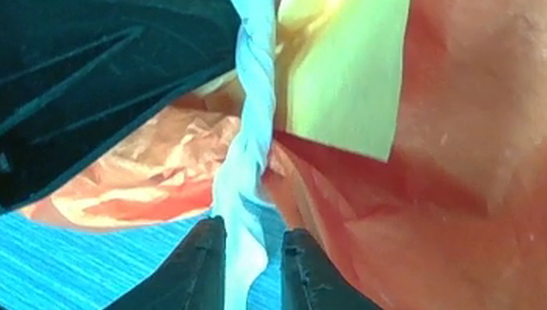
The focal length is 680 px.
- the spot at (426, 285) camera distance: 18.0 centimetres
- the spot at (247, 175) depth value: 16.2 centimetres
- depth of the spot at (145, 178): 21.1 centimetres
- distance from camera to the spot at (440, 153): 18.8 centimetres
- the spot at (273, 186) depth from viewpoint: 16.5 centimetres
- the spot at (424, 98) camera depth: 18.8 centimetres
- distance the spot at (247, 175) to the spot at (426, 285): 5.9 centimetres
